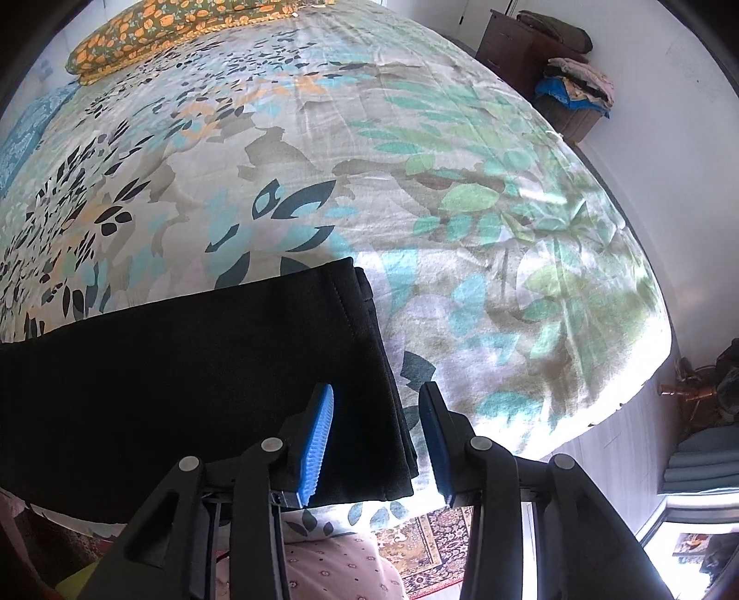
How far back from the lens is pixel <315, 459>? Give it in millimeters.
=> ~83 mm.
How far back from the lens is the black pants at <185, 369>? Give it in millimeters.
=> ~148 mm.
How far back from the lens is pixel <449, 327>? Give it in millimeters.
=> ~184 mm.
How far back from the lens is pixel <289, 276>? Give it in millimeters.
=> ~175 mm.
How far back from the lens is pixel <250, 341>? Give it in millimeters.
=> ~158 mm.
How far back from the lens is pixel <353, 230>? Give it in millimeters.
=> ~205 mm.
